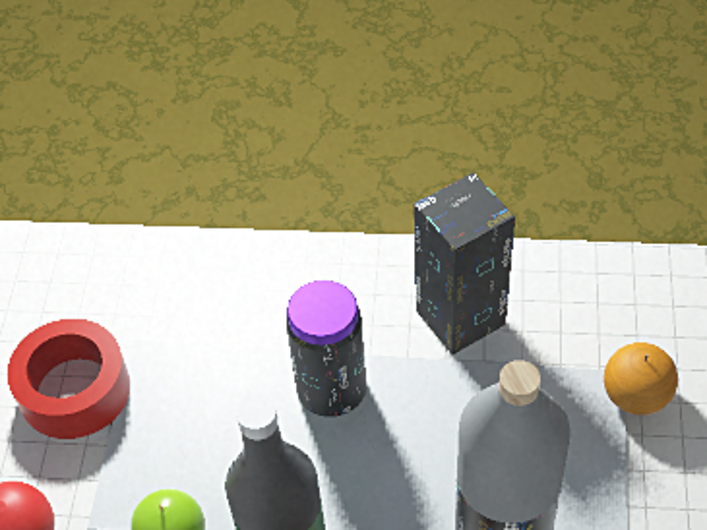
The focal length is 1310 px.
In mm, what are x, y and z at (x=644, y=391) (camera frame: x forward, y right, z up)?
(1248, 279, -122)

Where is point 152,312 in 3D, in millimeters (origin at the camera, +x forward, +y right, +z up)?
(1402, -216, -51)

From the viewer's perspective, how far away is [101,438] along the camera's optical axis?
1312 mm

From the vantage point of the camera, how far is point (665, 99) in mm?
2485

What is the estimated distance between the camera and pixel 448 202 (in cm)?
124.1

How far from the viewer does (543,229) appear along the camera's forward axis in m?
2.313

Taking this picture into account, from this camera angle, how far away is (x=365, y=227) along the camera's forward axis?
233.4 cm

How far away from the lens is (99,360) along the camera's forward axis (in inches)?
53.28

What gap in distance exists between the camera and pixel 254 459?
39.45 inches

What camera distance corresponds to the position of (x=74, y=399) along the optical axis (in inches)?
50.46

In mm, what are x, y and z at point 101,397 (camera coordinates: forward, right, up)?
(1282, -247, -130)

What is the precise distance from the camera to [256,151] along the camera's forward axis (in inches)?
96.60
